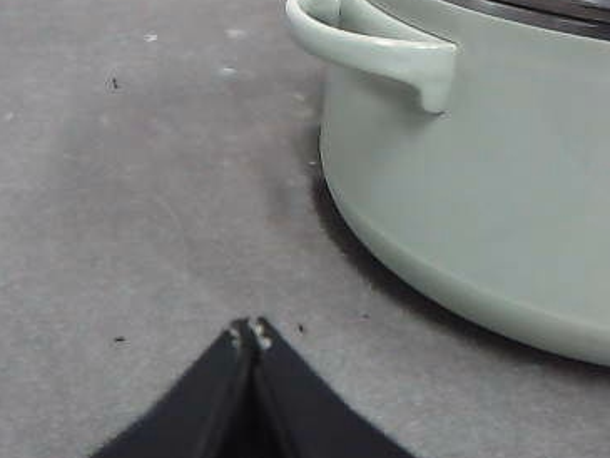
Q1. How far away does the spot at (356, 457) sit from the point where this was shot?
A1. 86 millimetres

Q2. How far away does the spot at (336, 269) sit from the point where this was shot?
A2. 343 millimetres

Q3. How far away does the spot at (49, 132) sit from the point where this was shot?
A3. 435 millimetres

